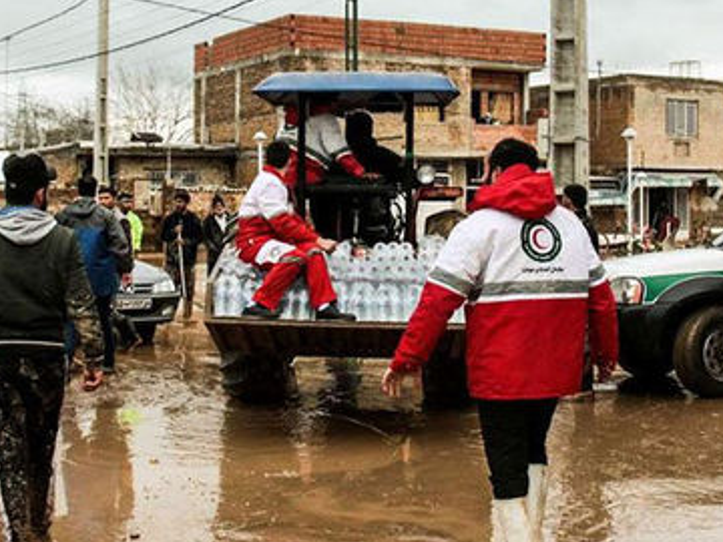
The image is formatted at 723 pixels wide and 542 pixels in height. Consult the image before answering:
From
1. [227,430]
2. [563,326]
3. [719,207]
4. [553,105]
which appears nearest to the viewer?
[563,326]

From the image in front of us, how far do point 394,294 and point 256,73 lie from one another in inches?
1359

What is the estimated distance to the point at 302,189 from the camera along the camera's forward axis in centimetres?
958

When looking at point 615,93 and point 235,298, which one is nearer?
point 235,298

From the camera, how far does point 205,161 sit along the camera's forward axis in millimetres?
41877

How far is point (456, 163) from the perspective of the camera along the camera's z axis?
41.9m

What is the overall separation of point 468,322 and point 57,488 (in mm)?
3362

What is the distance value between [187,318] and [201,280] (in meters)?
8.95

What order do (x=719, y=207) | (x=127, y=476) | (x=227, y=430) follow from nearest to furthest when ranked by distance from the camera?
(x=127, y=476) → (x=227, y=430) → (x=719, y=207)

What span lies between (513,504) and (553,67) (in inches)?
368

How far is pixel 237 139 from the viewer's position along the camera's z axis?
43336 millimetres

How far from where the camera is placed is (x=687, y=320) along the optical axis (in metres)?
11.1

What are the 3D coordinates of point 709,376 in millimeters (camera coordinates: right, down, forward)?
(3129, 951, 11048)

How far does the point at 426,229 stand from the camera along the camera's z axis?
35.7 ft

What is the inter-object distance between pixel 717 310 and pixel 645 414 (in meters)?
1.38

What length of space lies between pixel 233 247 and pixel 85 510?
304cm

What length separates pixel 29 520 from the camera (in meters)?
5.58

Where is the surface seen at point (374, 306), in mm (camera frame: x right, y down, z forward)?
(94, 259, 8884)

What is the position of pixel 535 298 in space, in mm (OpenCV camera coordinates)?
(742, 117, 5214)

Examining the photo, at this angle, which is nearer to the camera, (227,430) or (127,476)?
(127,476)

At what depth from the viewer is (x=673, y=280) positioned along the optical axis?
11142 mm

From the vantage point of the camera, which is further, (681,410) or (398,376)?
(681,410)

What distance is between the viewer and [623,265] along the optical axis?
37.9 feet
